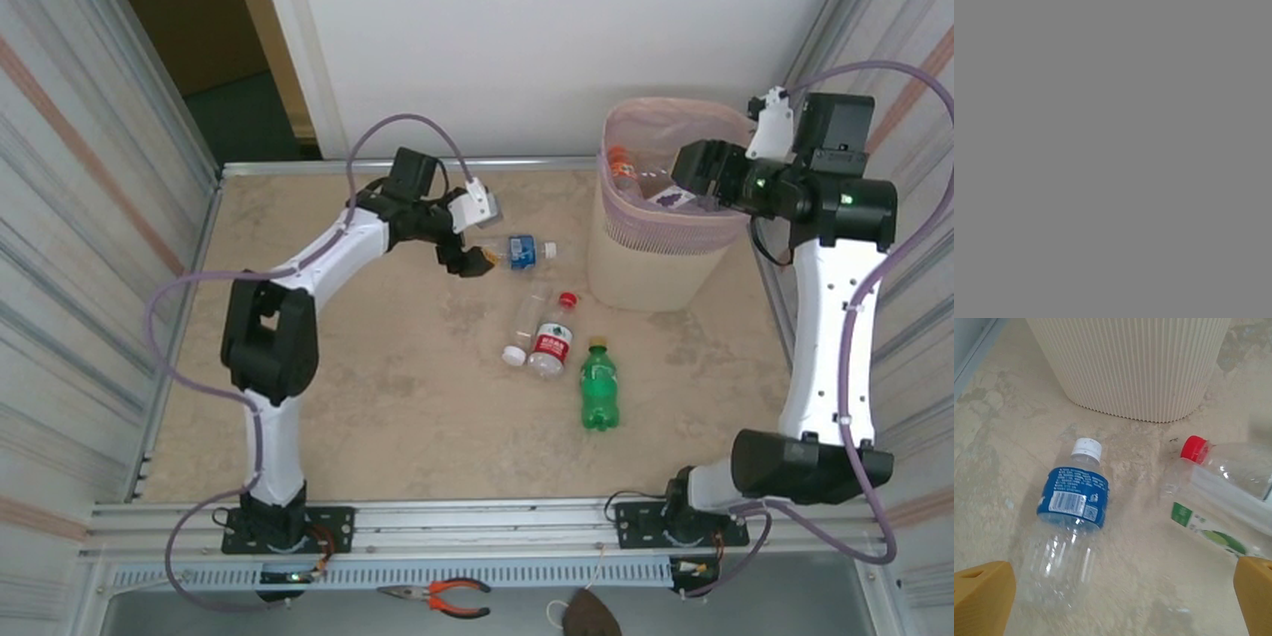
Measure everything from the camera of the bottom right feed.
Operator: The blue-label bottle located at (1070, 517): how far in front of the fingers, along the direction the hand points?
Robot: about 11.4 cm
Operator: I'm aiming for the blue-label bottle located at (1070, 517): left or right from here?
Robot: left
